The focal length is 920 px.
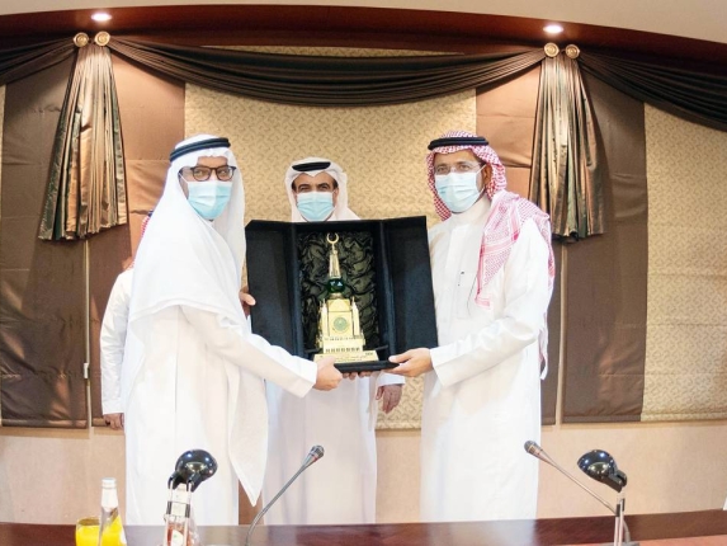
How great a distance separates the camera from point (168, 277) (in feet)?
9.62

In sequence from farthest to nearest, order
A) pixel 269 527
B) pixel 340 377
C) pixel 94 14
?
pixel 94 14 > pixel 340 377 > pixel 269 527

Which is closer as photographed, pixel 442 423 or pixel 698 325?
pixel 442 423

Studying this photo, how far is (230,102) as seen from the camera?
15.6 feet

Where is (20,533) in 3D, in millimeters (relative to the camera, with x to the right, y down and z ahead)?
(-777, 591, 2071)

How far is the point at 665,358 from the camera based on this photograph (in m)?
5.10

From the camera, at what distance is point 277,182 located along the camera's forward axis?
477 centimetres

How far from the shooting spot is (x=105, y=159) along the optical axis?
4.57m

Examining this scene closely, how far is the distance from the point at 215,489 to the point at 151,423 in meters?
0.30

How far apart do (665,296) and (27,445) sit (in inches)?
139

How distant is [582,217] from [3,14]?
307 centimetres

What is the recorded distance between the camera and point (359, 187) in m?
4.84

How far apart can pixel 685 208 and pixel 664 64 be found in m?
0.81

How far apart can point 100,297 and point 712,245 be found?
336 centimetres

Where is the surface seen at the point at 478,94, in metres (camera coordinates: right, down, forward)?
(0.61, -0.95, 4.88)

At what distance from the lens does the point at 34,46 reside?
15.2ft

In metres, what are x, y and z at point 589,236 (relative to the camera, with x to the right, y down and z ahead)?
(1.21, -0.19, 4.93)

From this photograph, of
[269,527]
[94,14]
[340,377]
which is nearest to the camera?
[269,527]

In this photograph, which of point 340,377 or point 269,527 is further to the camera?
point 340,377

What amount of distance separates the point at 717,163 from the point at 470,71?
5.16 ft

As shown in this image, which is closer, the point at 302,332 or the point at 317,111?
the point at 302,332

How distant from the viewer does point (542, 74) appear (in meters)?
4.88

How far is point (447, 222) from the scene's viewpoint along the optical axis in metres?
3.48
